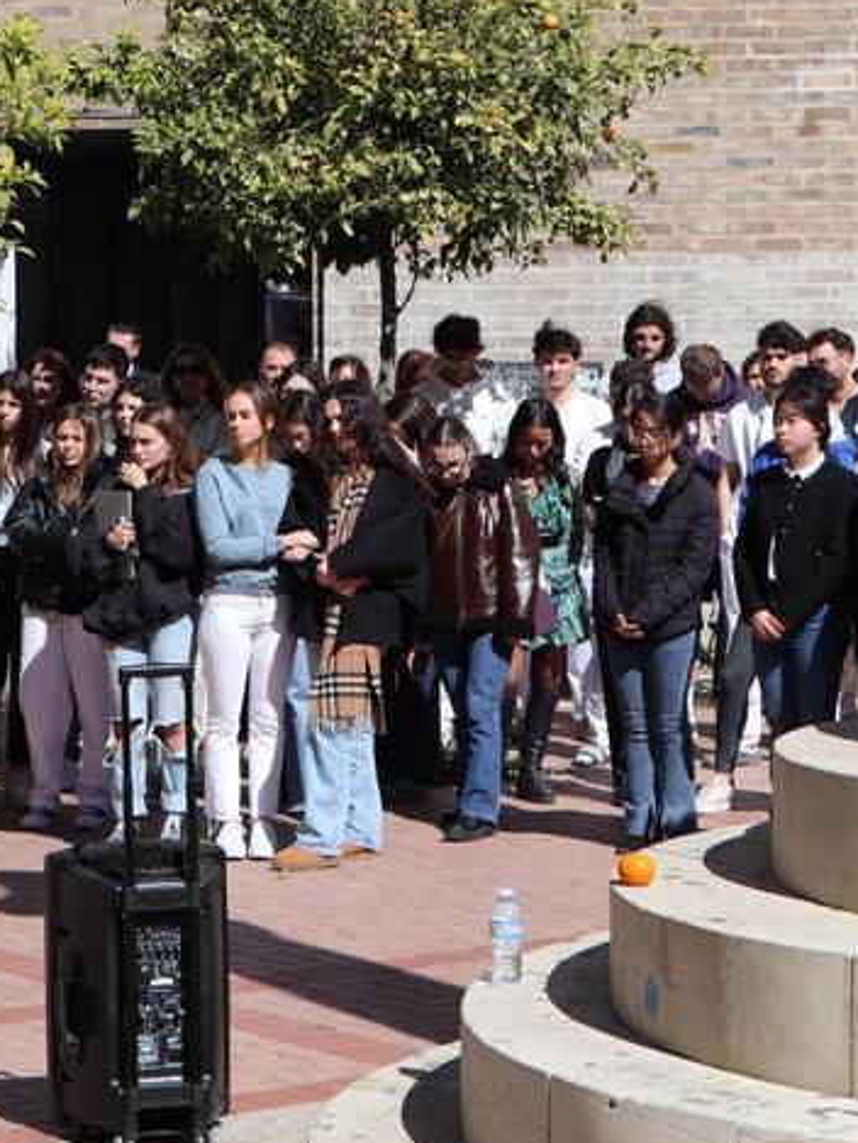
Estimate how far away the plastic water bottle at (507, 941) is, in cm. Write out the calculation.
Endpoints: (507, 887), (507, 983)
Physical span ≈ 23.8 cm
Span in the image = 983 − 887 = 96 px
Focal length ≈ 3140 px
Distance from the camera = focal length × physical span ÷ span in the image = 3140 × 23.8 ÷ 96 = 778.5 cm
